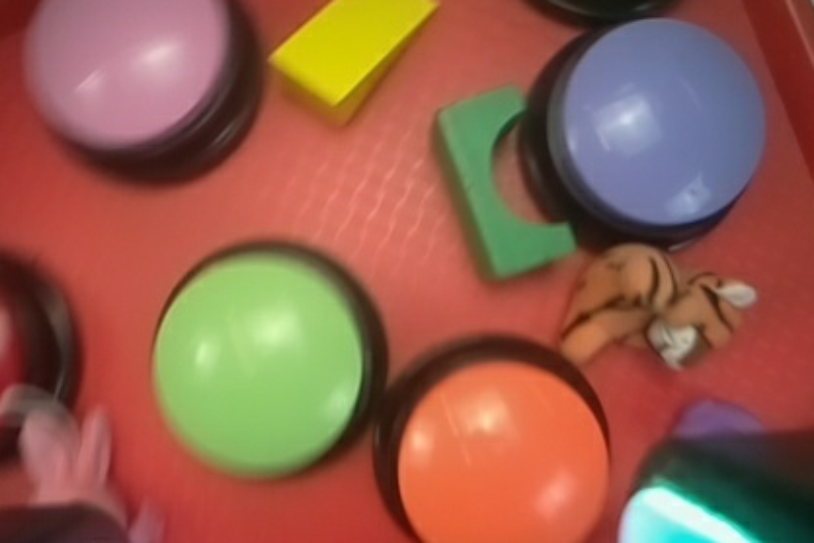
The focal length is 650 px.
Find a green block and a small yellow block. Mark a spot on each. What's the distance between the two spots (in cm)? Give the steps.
Green block: at (514, 245), depth: about 21.9 cm
Small yellow block: at (336, 57), depth: about 22.8 cm
Difference in the image plane: about 9.2 cm
Depth difference = 22.8 - 21.9 = 0.9 cm
Straight-line distance = sqrt(difference in the image plane^2 + depth difference^2) = sqrt(9.2^2 + 0.9^2) = 9.2 cm
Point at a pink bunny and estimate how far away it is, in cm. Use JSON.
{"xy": [63, 458], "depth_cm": 23.9}
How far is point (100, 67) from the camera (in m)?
0.22
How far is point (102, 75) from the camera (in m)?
0.22
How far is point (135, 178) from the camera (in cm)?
24.7
